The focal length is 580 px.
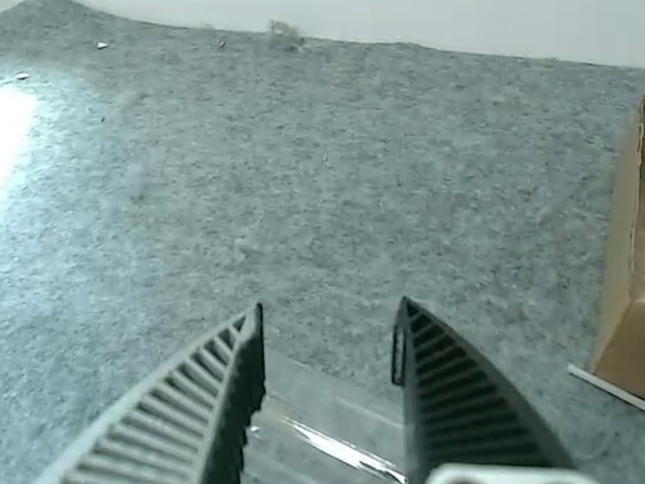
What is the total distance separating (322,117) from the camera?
458 millimetres

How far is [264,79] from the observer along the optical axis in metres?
0.50

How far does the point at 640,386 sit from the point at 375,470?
0.13m

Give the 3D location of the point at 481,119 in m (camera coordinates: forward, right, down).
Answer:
(0.452, 0.124, -0.096)

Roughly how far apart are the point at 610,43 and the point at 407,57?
0.18 m

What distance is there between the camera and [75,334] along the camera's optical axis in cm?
32.0

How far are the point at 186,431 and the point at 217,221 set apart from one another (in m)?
0.30

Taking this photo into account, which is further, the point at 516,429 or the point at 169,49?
the point at 169,49

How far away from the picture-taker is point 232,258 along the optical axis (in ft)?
1.16

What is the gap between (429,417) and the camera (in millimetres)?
103

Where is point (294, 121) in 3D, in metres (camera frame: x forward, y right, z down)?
(0.454, -0.022, -0.095)

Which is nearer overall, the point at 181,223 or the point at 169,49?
the point at 181,223

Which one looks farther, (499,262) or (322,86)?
(322,86)

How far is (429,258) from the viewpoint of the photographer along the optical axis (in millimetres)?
347

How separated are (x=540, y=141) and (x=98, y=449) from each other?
40.8cm

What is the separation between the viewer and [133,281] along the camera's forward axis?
0.35 meters

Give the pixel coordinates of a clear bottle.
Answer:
(321, 445)

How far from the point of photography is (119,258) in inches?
14.17
